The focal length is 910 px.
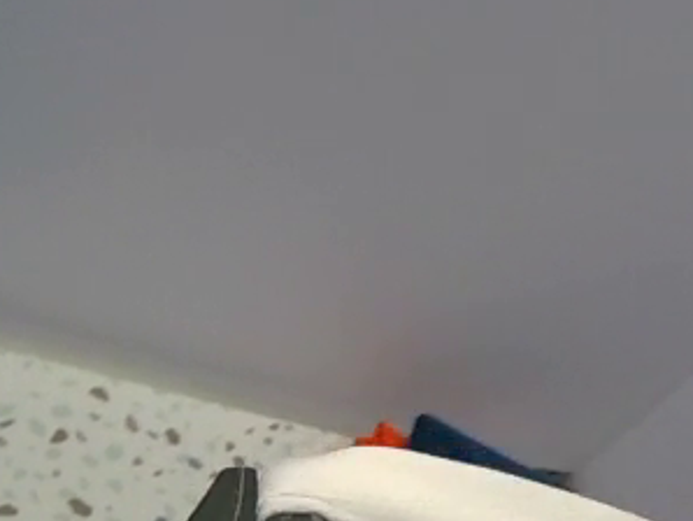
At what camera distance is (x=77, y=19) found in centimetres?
64.9

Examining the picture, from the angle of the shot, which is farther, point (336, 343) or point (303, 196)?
point (336, 343)

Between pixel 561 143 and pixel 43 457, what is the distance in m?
0.515

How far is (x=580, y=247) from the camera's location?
35.11 inches

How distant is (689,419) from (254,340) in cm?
52.5

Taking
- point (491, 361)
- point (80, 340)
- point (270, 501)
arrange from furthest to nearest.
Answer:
point (491, 361)
point (80, 340)
point (270, 501)

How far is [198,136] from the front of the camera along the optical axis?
2.390 ft

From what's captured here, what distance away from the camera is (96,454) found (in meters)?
0.761

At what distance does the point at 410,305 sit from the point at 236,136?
0.265 metres

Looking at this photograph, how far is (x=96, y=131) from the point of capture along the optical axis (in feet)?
2.323

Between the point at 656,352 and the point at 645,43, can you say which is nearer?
the point at 645,43

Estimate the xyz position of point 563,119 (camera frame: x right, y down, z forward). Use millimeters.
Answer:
(183, -117, 787)

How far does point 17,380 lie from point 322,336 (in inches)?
11.55

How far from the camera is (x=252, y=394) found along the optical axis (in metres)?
0.920

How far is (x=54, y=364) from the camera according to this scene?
80.8cm

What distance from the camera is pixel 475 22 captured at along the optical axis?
71.1 centimetres

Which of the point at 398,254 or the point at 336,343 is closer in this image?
the point at 398,254

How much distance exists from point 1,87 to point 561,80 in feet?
1.443

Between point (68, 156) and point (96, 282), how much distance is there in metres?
0.133

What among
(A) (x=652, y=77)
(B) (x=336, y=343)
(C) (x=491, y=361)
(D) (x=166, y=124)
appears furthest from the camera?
(C) (x=491, y=361)

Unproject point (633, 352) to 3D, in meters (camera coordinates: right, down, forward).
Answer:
(0.320, 0.104, 1.017)

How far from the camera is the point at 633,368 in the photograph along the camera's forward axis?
103.7 centimetres

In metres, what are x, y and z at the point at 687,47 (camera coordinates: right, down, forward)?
(0.277, -0.172, 0.764)
